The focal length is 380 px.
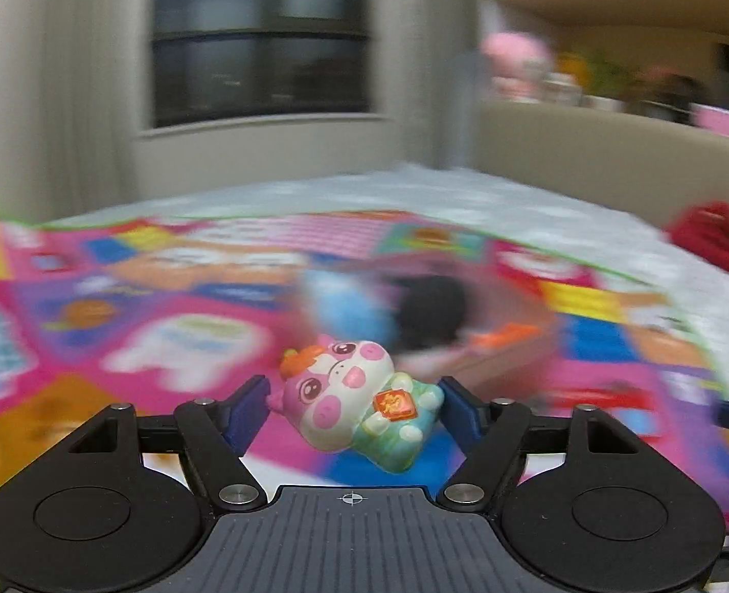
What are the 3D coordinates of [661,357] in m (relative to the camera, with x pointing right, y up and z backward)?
(0.333, -0.070, -0.328)

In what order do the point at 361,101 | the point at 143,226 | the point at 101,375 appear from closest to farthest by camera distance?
the point at 101,375 → the point at 143,226 → the point at 361,101

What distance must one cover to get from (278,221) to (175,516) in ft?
2.528

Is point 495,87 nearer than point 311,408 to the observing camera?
No

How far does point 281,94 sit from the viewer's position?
1.991 meters

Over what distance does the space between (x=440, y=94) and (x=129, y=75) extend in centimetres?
182.9

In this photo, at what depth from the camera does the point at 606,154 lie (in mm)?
1014

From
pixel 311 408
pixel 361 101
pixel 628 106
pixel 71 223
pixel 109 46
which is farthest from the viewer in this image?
pixel 361 101

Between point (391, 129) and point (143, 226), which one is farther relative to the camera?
point (391, 129)

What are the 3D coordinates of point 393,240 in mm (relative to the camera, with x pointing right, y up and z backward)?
(52, 98, -665)

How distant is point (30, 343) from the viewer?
31.5 centimetres

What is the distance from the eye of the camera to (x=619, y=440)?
0.073m

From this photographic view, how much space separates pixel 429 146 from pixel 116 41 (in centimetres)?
194.4

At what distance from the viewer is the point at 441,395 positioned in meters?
0.127

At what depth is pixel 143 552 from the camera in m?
0.040

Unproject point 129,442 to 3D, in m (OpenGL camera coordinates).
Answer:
(-0.052, -0.033, -0.069)

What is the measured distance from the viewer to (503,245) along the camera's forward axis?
65.0 centimetres

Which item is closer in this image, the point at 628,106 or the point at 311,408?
the point at 311,408

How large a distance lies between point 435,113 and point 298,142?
34.10 inches

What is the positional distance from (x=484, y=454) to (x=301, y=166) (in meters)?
2.225

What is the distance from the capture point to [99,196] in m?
1.574

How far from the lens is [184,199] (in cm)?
105.7

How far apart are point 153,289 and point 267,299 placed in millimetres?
182
